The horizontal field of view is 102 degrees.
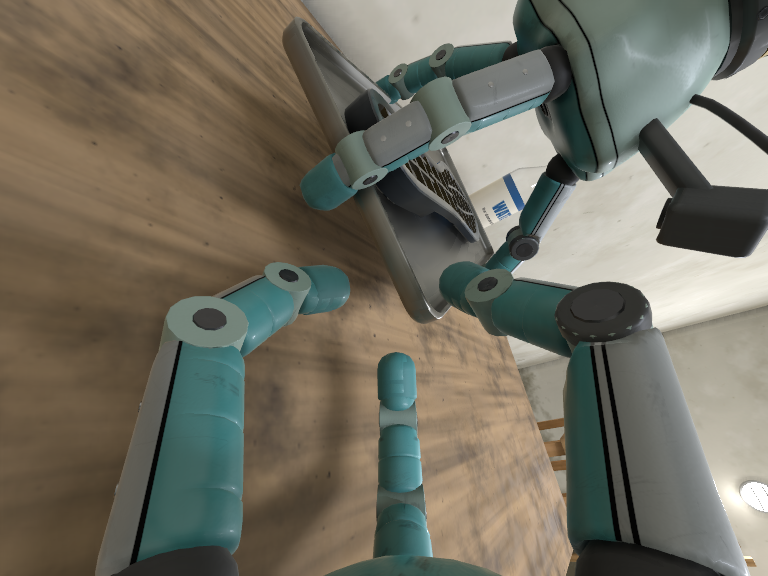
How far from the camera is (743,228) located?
0.099m

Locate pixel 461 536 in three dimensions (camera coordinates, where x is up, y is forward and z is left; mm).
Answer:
(-164, 206, -51)

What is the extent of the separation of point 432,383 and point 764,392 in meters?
3.622

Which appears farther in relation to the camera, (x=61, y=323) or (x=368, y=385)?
(x=368, y=385)

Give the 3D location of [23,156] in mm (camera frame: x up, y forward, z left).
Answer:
(40, 95, 109)

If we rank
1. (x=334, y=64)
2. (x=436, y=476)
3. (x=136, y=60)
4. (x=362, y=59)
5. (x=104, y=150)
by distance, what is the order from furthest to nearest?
1. (x=362, y=59)
2. (x=436, y=476)
3. (x=334, y=64)
4. (x=136, y=60)
5. (x=104, y=150)

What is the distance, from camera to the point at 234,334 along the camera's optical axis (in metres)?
0.075

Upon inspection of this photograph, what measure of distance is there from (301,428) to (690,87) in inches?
8.21

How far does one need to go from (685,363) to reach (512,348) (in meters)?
1.651

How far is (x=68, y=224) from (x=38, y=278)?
20 mm

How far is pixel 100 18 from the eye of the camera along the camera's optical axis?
135 millimetres

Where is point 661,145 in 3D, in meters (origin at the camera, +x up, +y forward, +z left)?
(0.055, 0.120, -0.107)

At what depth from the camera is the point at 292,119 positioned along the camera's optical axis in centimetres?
23.5

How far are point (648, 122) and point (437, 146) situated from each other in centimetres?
8.5

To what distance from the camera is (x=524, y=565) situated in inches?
10.47

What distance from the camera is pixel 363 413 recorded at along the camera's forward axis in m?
0.175

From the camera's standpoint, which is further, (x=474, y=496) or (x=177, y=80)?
(x=474, y=496)

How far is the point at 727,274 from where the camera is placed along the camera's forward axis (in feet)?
5.144

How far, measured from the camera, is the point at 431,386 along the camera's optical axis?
0.829 feet

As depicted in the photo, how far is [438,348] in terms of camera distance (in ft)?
0.961

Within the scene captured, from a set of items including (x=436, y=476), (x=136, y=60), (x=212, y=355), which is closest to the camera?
(x=212, y=355)

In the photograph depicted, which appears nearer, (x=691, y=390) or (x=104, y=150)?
(x=104, y=150)

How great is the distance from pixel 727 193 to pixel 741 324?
371.6 cm
